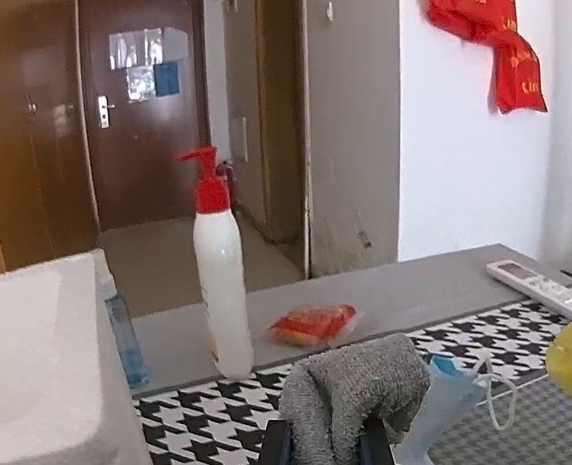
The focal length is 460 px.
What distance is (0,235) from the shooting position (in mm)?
1216

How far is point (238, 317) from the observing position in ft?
1.232

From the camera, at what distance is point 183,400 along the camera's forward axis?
1.200 ft

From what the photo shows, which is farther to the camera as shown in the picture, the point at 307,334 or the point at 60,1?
the point at 60,1

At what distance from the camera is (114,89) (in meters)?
3.424

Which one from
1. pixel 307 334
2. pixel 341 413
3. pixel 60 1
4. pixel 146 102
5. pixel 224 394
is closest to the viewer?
pixel 341 413

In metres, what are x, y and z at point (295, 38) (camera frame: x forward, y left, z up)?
(2.638, -0.037, 1.202)

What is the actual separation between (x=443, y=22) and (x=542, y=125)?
623 mm

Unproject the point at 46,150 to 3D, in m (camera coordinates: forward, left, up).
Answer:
(2.020, 1.175, 0.446)

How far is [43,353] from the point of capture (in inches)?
9.35

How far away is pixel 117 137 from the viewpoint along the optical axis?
3535 millimetres

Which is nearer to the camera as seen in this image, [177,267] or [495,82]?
[495,82]

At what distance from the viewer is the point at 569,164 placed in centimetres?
166.3

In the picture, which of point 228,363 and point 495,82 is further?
point 495,82

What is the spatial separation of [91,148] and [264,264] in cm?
189.3

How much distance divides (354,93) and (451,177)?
47.9 cm

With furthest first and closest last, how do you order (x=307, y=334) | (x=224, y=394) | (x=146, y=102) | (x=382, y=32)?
(x=146, y=102) → (x=382, y=32) → (x=307, y=334) → (x=224, y=394)

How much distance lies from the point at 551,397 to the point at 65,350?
36.4 centimetres

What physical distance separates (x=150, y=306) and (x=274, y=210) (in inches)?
42.19

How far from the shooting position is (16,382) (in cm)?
23.4

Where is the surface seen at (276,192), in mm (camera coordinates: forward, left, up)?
(2923, 60, 255)

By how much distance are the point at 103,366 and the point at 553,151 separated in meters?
1.896

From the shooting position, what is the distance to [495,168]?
1543mm
